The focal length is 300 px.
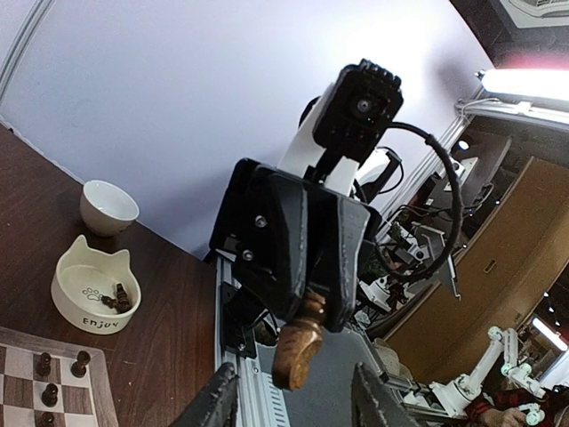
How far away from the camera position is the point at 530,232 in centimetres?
216.8

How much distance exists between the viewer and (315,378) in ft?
1.797

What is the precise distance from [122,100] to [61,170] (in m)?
0.205

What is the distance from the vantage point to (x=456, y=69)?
66.8 centimetres

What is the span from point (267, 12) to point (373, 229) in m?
0.591

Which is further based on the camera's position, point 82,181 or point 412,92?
point 412,92

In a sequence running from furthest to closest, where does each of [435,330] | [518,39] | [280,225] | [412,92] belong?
1. [435,330]
2. [518,39]
3. [412,92]
4. [280,225]

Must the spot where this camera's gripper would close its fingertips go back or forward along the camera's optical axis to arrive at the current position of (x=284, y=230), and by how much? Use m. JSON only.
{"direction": "forward", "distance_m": 0.034}

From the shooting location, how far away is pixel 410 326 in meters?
2.736

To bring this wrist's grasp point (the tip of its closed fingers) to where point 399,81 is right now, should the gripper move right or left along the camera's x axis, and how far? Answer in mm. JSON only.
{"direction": "right", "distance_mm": 54}

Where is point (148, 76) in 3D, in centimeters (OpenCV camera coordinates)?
(-31.5, -31.5, 54.7)

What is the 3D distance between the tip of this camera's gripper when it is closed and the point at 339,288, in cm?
3.9

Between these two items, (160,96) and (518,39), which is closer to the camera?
(160,96)

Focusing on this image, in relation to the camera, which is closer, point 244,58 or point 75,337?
point 75,337

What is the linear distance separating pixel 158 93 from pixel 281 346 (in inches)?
25.07

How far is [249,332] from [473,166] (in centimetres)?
67.6

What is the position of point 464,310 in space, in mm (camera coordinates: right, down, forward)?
(1569, 802, 2353)

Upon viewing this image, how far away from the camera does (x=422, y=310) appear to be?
273.1cm

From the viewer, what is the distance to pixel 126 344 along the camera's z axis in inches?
13.00

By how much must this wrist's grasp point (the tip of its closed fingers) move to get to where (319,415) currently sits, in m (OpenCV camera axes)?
(0.046, 0.287, 0.358)

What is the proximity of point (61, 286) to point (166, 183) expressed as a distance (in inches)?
15.48

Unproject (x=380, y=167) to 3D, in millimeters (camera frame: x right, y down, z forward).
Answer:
(141, -88, 467)

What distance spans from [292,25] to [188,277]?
584mm

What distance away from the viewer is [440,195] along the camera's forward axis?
83.5cm

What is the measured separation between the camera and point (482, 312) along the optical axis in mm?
2190

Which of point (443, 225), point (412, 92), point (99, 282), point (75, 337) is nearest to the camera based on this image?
point (75, 337)

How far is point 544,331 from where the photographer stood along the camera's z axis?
2.647 meters
